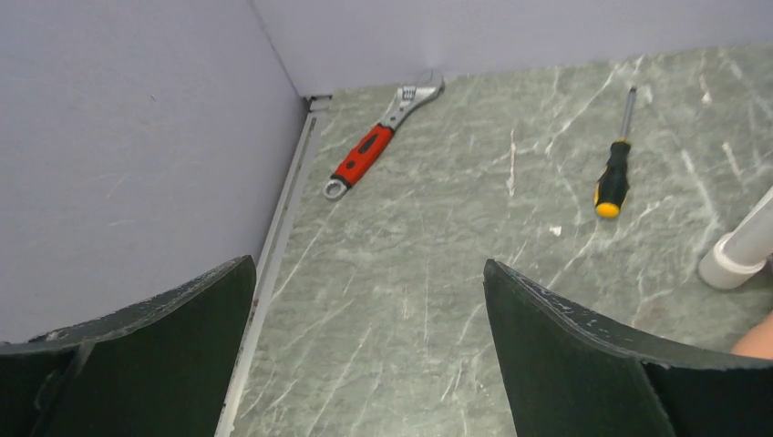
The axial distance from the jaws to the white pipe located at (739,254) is 3.7 inches.
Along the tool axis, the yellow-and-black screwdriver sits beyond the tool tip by 8.2 inches.
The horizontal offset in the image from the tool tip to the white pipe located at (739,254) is 11.2 inches to the right.
